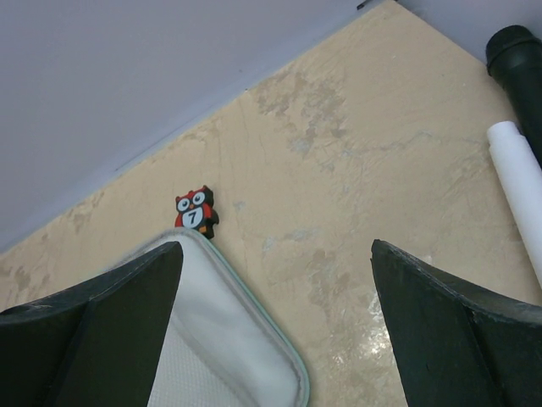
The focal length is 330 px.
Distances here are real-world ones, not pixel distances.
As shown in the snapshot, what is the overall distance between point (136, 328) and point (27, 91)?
18.34 inches

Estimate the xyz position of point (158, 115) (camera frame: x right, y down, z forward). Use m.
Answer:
(-0.188, -0.147, 0.525)

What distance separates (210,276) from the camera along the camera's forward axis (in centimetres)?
36.5

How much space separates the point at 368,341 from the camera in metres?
0.306

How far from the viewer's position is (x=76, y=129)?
0.488 metres

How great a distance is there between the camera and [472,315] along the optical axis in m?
0.073

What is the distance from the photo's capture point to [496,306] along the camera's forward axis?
0.075m

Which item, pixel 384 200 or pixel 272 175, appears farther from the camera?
pixel 272 175

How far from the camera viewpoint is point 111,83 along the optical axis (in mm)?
460

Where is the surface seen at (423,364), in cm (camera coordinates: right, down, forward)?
(4.3, 4.5, 9.6)

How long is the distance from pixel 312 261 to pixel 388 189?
0.113 m

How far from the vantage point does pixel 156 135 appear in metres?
0.542

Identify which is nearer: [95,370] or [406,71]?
[95,370]

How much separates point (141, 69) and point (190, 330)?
0.357 meters

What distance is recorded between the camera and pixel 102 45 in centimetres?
42.1

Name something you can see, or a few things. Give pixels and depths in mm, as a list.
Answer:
- back wall (127, 85): 471 mm

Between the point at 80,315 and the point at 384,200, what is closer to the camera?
the point at 80,315

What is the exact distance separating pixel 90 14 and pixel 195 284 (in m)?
0.342
